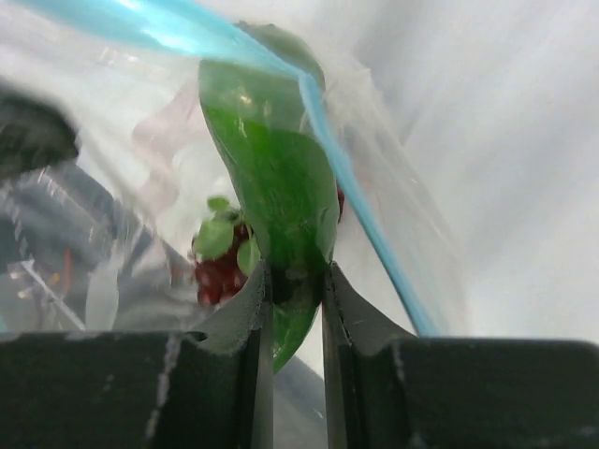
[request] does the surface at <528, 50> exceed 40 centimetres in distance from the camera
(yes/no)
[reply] No.
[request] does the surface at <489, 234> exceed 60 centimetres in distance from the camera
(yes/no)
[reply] No.
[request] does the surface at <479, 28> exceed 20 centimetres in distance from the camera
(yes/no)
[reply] Yes.
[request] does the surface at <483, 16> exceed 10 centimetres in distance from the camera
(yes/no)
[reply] Yes.
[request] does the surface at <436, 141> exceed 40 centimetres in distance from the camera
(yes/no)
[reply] No.
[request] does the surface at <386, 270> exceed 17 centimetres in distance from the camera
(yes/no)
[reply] Yes.
